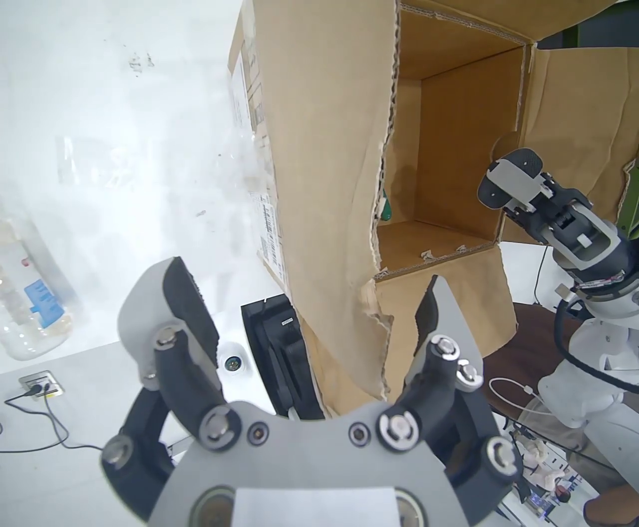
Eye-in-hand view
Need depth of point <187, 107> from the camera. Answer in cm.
about 26.2 cm

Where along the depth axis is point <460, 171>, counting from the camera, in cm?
about 34.0 cm

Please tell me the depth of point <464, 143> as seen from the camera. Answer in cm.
about 32.4 cm

